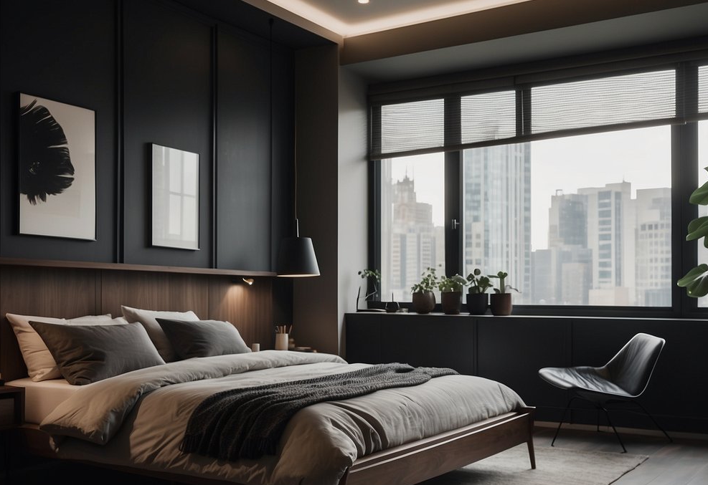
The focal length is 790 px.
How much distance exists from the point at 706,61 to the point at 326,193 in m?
3.06

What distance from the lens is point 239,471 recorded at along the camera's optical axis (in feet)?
10.5

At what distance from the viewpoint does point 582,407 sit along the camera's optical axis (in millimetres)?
5896

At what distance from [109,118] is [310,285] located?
2.33 meters

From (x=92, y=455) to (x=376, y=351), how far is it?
3227 millimetres

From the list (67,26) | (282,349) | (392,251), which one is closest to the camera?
(67,26)

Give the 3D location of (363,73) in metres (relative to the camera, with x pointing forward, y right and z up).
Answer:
(6.95, 0.08, 1.48)

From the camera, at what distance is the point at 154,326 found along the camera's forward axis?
190 inches

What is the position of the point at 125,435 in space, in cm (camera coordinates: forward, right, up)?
(360, -106, -89)

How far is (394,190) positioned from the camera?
7.16m

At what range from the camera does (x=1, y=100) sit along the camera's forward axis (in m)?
4.30

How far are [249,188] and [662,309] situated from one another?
3.28m

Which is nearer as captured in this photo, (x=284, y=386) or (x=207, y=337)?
(x=284, y=386)

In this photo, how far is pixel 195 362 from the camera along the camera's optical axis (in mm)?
4175

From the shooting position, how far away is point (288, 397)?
3.44 m

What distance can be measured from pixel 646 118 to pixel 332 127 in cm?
247

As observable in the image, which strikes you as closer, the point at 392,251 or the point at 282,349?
the point at 282,349

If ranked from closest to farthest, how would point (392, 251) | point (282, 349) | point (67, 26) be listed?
point (67, 26) → point (282, 349) → point (392, 251)

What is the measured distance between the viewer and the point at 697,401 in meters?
5.48

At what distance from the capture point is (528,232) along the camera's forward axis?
6566mm

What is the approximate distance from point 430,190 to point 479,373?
1.74 metres

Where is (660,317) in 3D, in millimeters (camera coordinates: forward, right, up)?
(5912, 2283, -557)

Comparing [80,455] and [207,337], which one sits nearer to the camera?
[80,455]
